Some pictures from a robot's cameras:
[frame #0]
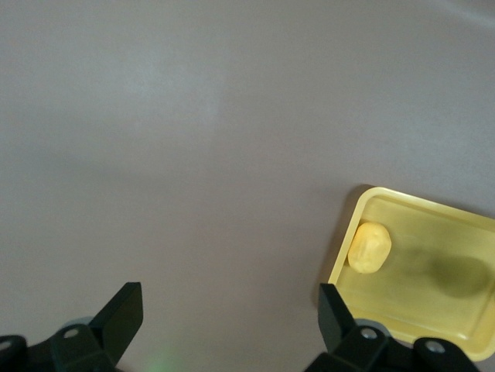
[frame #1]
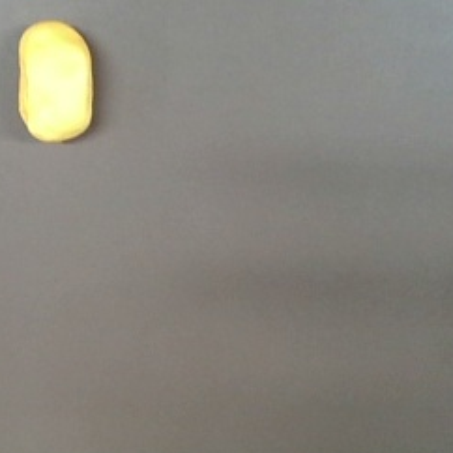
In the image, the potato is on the left.
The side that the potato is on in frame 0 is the right.
